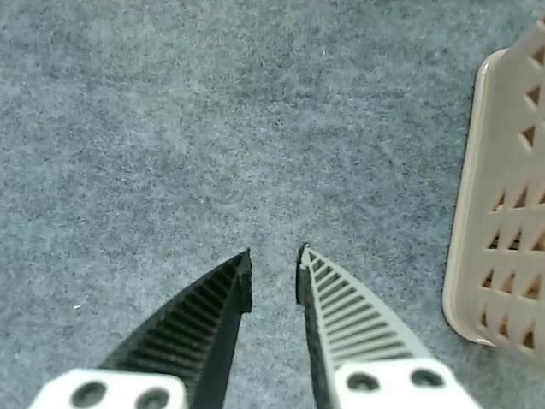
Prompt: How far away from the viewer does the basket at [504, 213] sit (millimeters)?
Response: 149 millimeters

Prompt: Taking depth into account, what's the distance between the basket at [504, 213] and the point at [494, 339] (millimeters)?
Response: 48 millimeters

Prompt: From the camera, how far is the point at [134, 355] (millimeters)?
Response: 84 millimeters

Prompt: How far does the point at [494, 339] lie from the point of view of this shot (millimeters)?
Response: 145 millimeters

